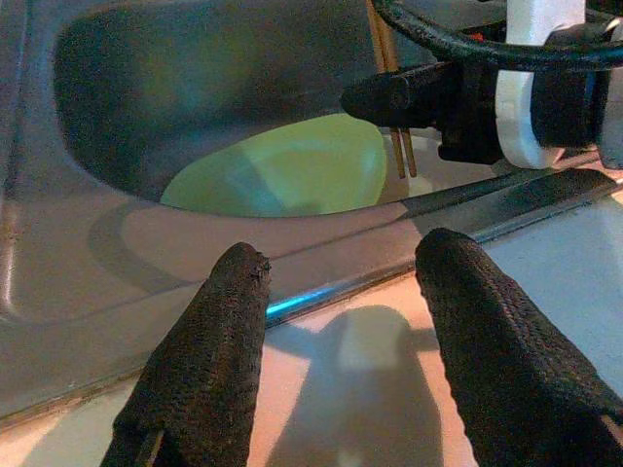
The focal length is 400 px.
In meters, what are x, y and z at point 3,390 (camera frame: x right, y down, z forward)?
(-0.074, 0.037, 0.093)

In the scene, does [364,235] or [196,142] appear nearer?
[364,235]

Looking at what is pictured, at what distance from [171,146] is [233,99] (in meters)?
0.090

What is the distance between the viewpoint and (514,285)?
2.95 inches

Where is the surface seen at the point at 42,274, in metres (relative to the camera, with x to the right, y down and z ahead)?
(-0.081, 0.011, 0.117)

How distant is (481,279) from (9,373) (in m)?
0.112

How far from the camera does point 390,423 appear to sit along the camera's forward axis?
0.101m

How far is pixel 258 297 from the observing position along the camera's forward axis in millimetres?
93

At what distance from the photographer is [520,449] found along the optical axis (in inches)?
2.36

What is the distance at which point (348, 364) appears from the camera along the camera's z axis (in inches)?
4.37

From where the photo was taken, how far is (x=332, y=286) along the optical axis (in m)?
0.123

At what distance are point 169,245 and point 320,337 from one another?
0.192 feet

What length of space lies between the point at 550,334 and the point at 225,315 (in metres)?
0.057

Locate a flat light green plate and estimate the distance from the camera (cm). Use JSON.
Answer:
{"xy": [282, 174], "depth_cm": 38.7}

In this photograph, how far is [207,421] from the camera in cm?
6.0

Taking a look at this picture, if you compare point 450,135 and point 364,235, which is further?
point 450,135

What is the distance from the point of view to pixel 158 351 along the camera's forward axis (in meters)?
0.068

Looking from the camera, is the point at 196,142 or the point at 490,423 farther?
the point at 196,142
